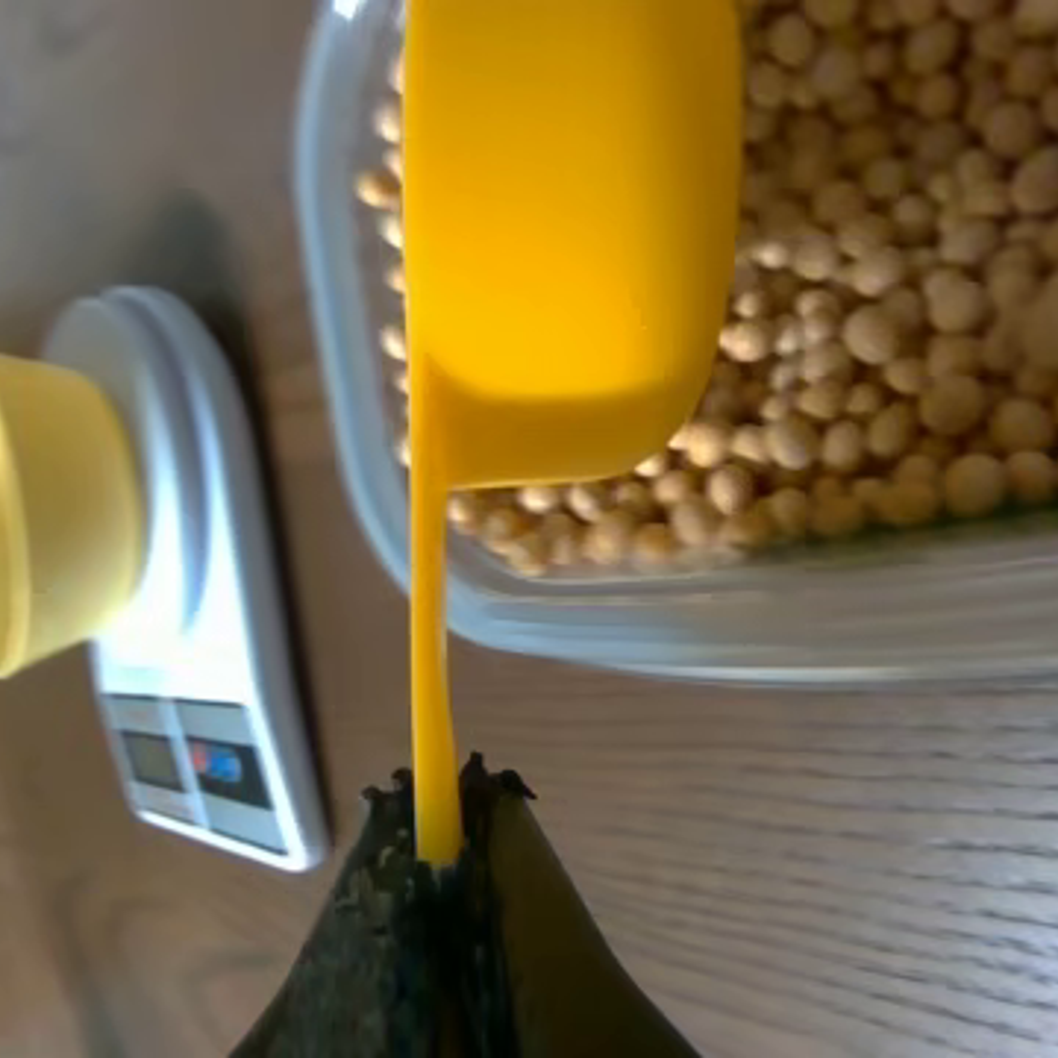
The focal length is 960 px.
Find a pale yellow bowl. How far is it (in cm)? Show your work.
Location: (27, 456)
Opposite edges: (5, 357), (63, 648)
Size in pixels = √((63 − 5)² + (648 − 357)²) = 297 px
Real size ≈ 9.9 cm
Depth = focal length × real size ÷ size in pixels = 960 × 9.9 ÷ 297 = 32.0 cm
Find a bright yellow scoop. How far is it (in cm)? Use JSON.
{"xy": [568, 92], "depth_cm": 8.9}
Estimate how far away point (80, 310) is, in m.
0.354
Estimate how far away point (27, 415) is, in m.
0.302
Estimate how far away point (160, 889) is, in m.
0.469
